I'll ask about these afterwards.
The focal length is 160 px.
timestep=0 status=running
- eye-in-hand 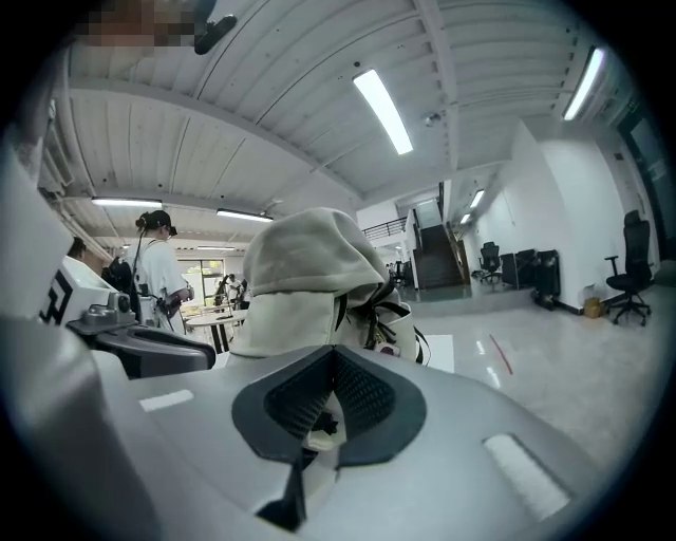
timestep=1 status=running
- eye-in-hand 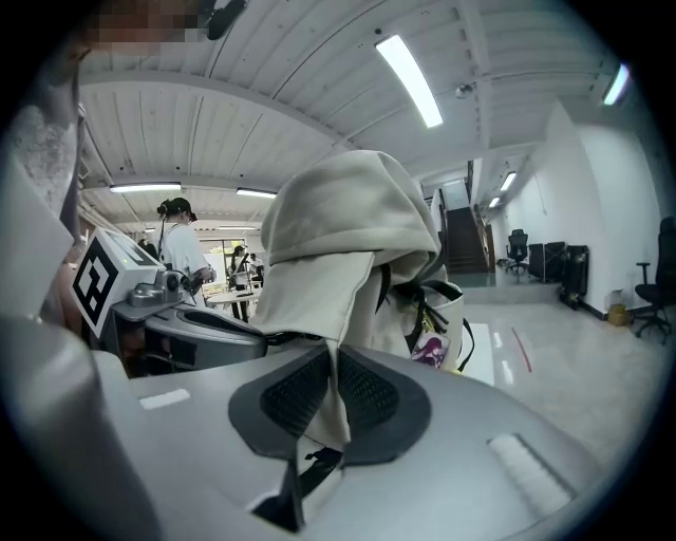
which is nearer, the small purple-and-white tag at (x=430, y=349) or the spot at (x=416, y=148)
small purple-and-white tag at (x=430, y=349)
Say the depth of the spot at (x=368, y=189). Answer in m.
0.15
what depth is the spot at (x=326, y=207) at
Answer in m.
0.16
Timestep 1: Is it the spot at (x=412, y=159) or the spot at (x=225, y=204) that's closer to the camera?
spot at (x=412, y=159)
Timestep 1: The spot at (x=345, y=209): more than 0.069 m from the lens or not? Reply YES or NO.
YES.
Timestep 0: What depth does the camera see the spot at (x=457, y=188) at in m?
2.94
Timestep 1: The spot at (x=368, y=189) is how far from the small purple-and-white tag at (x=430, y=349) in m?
0.21
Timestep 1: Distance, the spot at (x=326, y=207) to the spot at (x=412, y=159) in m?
3.56
